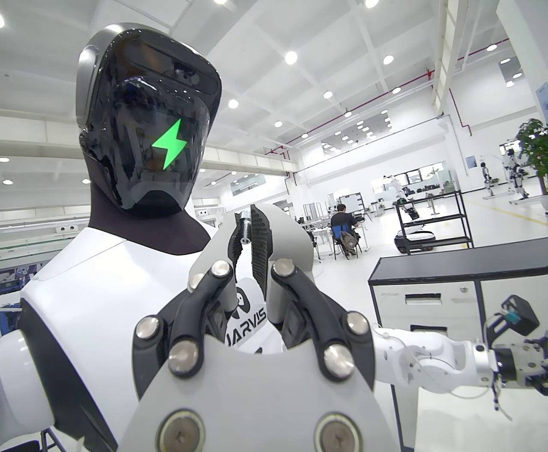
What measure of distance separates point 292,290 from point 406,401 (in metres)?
1.093

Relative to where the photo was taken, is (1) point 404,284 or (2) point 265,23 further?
(2) point 265,23

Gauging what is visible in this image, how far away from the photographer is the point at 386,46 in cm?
384.9

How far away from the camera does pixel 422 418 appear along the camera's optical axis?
1.501 feet

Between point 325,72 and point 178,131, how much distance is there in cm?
520.3

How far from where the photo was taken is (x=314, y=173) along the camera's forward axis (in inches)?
286.39

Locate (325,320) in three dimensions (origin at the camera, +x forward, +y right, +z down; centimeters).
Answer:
(6.7, 2.0, 3.4)

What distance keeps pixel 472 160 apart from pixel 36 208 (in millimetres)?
10337

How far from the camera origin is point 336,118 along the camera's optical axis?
6.106 m

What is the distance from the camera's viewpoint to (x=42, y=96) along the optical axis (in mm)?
2928

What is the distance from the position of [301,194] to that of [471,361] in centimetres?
722.0

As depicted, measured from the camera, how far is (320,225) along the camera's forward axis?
244.02 inches

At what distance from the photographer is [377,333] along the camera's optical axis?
18.09 inches

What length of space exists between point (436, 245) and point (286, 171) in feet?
17.578

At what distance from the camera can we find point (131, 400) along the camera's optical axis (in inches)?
6.05

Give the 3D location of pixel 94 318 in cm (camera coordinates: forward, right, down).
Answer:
(17.2, -14.6, 8.7)

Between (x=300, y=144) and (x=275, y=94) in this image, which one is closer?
(x=275, y=94)

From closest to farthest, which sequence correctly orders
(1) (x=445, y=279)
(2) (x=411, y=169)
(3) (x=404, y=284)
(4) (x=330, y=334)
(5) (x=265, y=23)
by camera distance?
(4) (x=330, y=334) → (1) (x=445, y=279) → (3) (x=404, y=284) → (5) (x=265, y=23) → (2) (x=411, y=169)

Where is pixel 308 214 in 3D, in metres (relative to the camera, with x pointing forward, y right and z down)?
(6.759, 1.436, -0.109)

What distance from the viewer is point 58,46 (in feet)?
8.033

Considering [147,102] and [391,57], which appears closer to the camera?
[147,102]

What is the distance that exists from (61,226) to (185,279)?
662.2cm

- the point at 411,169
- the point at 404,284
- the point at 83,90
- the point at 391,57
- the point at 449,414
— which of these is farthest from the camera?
the point at 411,169
